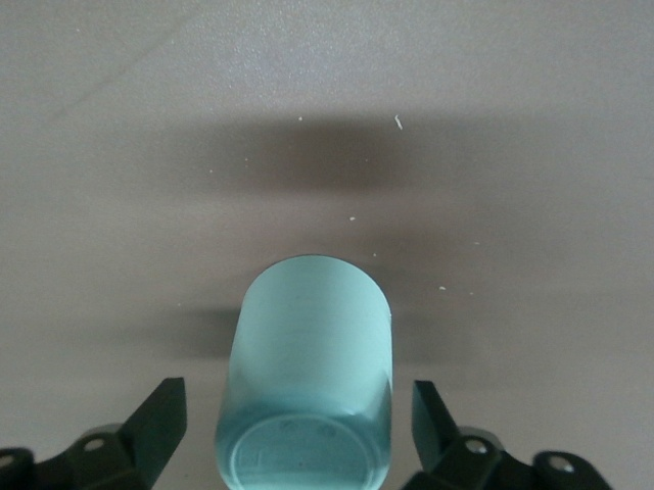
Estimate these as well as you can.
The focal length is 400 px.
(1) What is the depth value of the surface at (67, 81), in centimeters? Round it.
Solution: 16
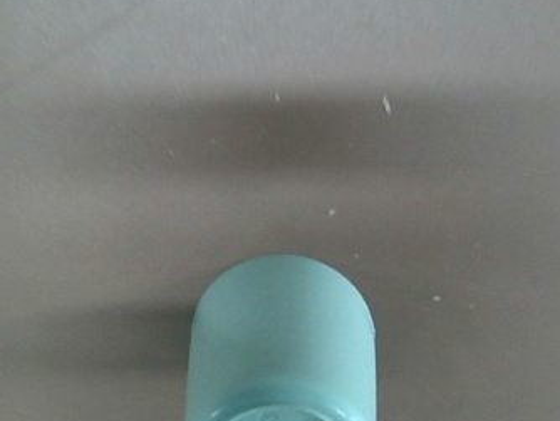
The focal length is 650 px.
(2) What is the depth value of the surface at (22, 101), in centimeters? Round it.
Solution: 24
